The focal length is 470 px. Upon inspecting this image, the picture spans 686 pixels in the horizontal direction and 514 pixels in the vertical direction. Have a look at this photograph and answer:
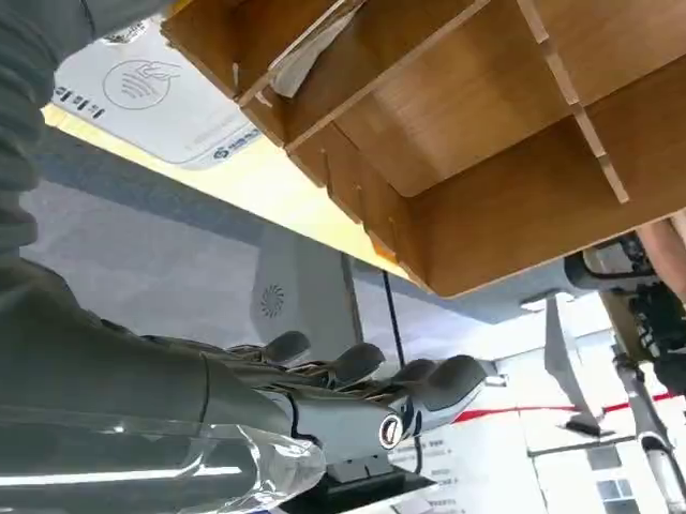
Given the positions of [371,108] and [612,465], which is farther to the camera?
[612,465]

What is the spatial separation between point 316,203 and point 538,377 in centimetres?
549.3

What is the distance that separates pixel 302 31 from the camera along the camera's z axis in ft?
0.51

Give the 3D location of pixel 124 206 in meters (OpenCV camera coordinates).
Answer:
(-0.736, -0.172, 1.564)

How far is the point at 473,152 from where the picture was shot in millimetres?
239

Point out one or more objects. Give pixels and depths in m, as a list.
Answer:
- card (153, 102): 0.231 m

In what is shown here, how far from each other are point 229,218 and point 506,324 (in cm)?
300.0

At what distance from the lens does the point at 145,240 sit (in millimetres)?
1779

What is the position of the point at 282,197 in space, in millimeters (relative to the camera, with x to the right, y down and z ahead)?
(-49, -48, 377)

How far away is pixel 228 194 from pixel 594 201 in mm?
256

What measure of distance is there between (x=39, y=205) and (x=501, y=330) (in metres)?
3.66

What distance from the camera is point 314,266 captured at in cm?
126.5

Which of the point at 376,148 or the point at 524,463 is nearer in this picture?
the point at 376,148

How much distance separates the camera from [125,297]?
220.7 cm

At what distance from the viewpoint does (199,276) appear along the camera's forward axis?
7.066 feet

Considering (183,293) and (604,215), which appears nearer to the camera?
(604,215)

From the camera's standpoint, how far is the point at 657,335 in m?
1.66

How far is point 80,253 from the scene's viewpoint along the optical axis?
1.78m
